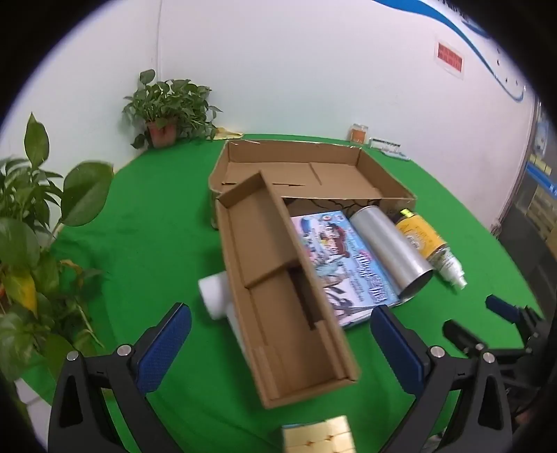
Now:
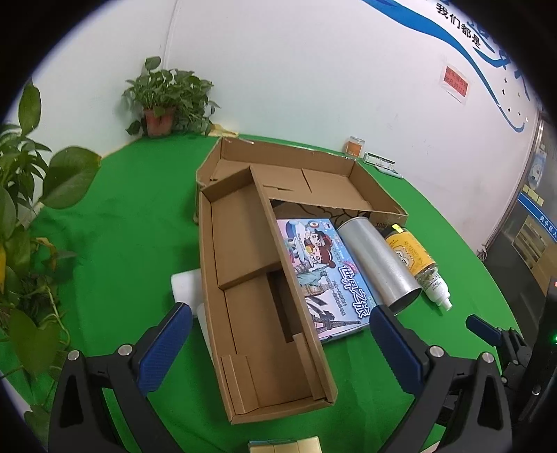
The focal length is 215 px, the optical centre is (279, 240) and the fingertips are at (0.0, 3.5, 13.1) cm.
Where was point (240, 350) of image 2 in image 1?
[269, 342]
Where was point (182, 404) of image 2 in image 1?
[218, 397]
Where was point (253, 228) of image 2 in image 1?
[271, 228]
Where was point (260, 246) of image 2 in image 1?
[278, 245]
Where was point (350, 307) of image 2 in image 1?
[367, 293]
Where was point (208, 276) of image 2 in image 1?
[234, 278]
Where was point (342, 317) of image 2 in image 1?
[360, 303]
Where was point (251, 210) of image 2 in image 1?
[266, 213]
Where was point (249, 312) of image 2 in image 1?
[275, 306]
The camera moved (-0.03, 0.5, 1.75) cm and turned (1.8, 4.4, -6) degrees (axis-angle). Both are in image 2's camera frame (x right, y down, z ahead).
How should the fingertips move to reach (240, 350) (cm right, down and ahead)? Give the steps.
In image 1: (269, 342)
Lens distortion: too large to triangulate
Depth ≈ 16.0 cm
Right of the camera ≈ -3.3 cm
Down from the camera ≈ 9.1 cm
From the fingertips = (right, down, depth) − fingertips = (-3.3, 9.1, 16.0) − (0.0, 3.5, 13.1) = (-3.3, 5.6, 2.9) cm
Would closing now pinch that exact spot? no
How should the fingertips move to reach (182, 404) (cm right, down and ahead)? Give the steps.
In image 1: (218, 397)
Lens distortion: too large to triangulate
Depth ≈ 14.4 cm
Right of the camera ≈ -9.3 cm
Down from the camera ≈ 15.6 cm
From the fingertips = (right, down, depth) − fingertips = (-9.3, 15.6, 14.4) − (0.0, 3.5, 13.1) = (-9.3, 12.1, 1.3) cm
Would closing now pinch that exact spot? no
